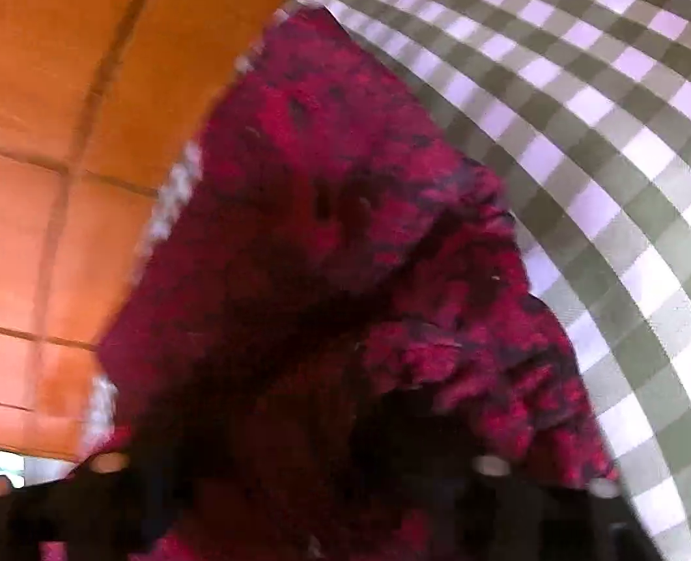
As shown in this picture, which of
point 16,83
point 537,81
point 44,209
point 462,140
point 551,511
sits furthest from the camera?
point 44,209

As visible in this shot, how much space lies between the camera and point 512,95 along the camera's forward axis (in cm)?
14.8

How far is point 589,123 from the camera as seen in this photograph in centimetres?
12.1

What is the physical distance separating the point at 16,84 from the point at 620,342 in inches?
19.84

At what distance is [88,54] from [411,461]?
0.433 metres

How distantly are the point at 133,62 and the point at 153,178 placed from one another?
15.7 centimetres

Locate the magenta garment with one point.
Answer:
(331, 276)

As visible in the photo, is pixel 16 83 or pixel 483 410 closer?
pixel 483 410

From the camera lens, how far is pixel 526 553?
0.051 meters

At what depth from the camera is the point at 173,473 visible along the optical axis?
0.079 m

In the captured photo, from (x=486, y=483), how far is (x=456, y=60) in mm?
183

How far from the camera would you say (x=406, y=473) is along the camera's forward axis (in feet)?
0.254

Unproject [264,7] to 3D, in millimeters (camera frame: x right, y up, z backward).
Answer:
(-73, 278, -332)

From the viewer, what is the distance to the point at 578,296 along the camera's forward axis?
4.64 inches

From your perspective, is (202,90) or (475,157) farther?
(202,90)

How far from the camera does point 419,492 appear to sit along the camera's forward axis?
0.251 ft

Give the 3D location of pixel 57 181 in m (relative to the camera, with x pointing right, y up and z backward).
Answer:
(-0.344, 0.125, -0.384)

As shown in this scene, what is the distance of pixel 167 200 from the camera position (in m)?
0.420
